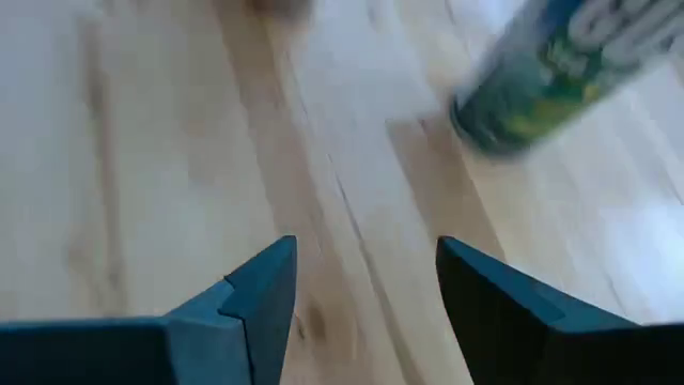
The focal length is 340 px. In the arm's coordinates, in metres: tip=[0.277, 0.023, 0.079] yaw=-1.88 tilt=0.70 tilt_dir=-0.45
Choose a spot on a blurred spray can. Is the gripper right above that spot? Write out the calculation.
Blurred spray can: pixel (556, 64)
Where the gripper would land: (340, 278)
Error right in the picture ≈ 0.090 m
Error up in the picture ≈ 0.092 m
Picture right, in the arm's axes = (cos(yaw), sin(yaw)) = (cos(-1.88), sin(-1.88)) = (-0.304, -0.953)
Picture up, in the arm's axes = (-sin(yaw), cos(yaw)) = (0.953, -0.304)
Move = error right × picture right + error up × picture up = 0.090 × (-0.304, -0.953) + 0.092 × (0.953, -0.304) = (0.060, -0.114) m
New position = tip + move = (0.277, 0.023) + (0.060, -0.114) = (0.337, -0.091) m
Length of the move = √(0.060² + (-0.114)²) = 0.129 m
Lined up (within 0.02 m)? 0.129 ≥ 0.02, so no
